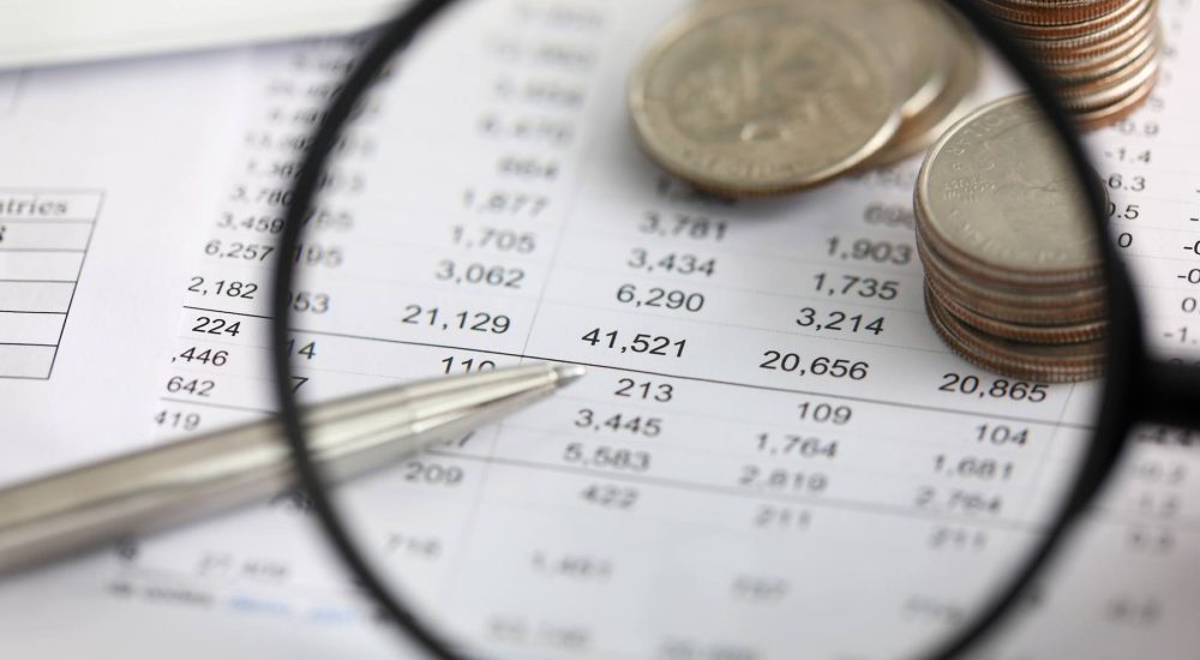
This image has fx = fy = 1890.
1. Estimate the actual length of the stack of coins at <1009, 249>. (in cm) Tell me briefly.
Looks like 2.8 centimeters.
2. Can you estimate how wide the silver coin at <1006, 198> actually is? (in cm) Answer in a sentence.
It measures about 2.0 centimeters.
